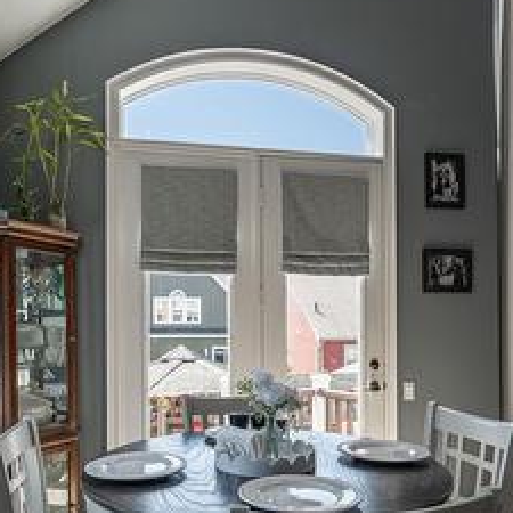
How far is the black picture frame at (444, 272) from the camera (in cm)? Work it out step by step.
Edge pixels: (421, 269), (473, 269)
Actual size ≈ 33.0 cm
Size in the image = 473 − 421 = 52 px
Focal length ≈ 620 px
Distance from the camera = focal length × actual size / size in the image = 620 × 33.0 / 52 = 393.5 cm
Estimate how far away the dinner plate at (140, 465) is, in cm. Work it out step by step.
Edge pixels: (84, 466), (185, 466)
Actual size ≈ 30.7 cm
Size in the image = 185 − 84 = 101 px
Distance from the camera = focal length × actual size / size in the image = 620 × 30.7 / 101 = 188.5 cm
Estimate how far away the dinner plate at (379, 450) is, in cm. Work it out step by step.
Edge pixels: (339, 448), (430, 455)
Actual size ≈ 30.9 cm
Size in the image = √((430 − 339)² + (455 − 448)²) = 91 px
Distance from the camera = focal length × actual size / size in the image = 620 × 30.9 / 91 = 210.5 cm
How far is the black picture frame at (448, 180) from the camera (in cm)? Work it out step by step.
Edge pixels: (445, 152), (445, 209)
Actual size ≈ 36.4 cm
Size in the image = 209 − 152 = 57 px
Distance from the camera = focal length × actual size / size in the image = 620 × 36.4 / 57 = 395.9 cm
